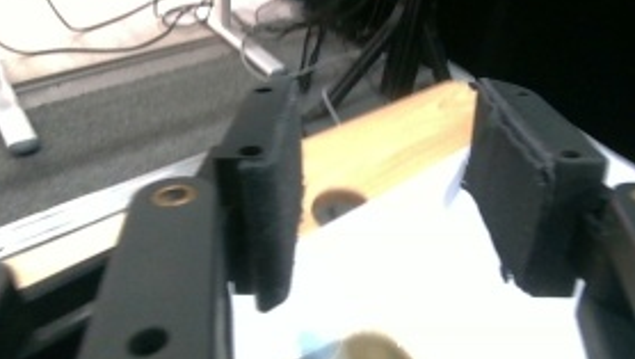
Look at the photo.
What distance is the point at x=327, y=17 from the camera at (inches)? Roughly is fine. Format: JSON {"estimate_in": 67}
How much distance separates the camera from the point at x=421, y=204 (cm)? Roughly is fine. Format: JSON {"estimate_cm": 37}
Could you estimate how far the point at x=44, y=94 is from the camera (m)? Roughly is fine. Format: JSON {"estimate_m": 1.45}
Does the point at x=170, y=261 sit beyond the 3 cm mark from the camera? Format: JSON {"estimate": true}
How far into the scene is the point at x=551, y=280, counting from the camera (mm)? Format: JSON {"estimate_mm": 91}
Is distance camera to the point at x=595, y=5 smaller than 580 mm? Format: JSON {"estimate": false}
